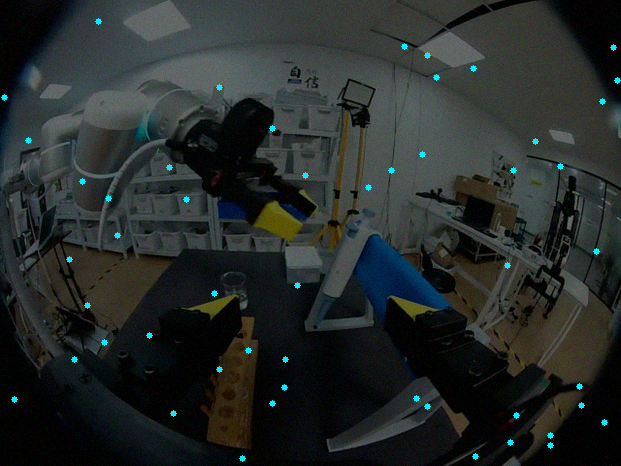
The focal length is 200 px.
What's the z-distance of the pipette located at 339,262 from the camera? 0.29 m.
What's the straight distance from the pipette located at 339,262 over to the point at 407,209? 2.75 m.
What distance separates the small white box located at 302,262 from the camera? 0.60 m.
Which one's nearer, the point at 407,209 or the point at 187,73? The point at 187,73.
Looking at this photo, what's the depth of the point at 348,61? 1.92 m.
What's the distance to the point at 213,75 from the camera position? 1.74 m.
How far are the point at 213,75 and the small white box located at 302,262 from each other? 2.53 m.
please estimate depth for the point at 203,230 2.02 m.
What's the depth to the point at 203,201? 1.81 m.
